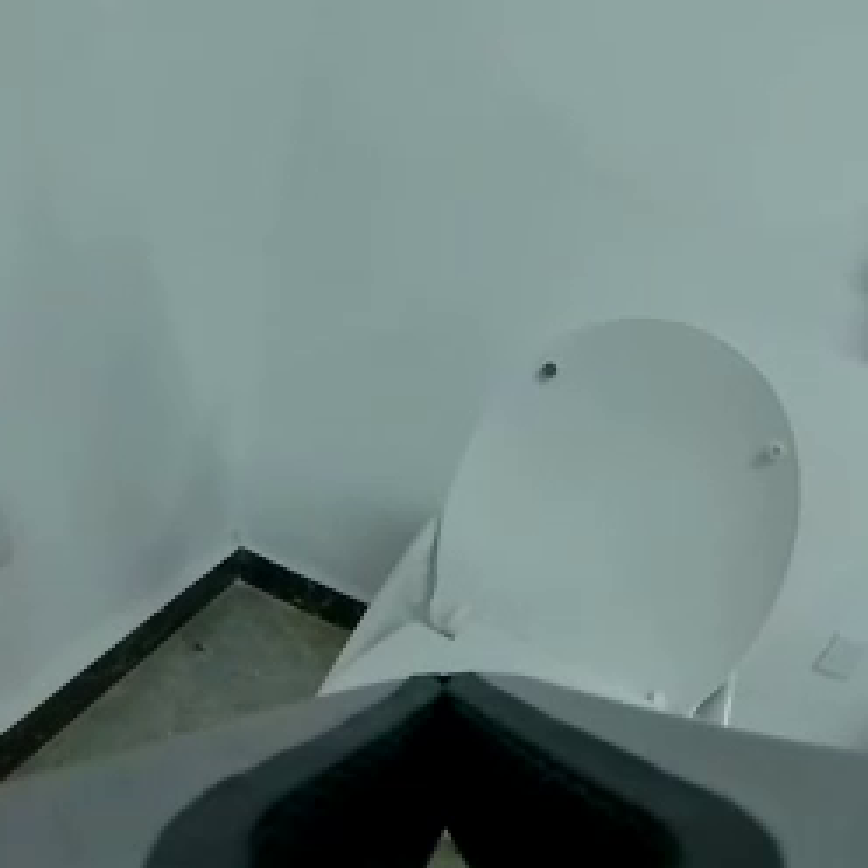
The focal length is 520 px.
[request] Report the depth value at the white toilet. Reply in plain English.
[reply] Looks like 0.557 m.
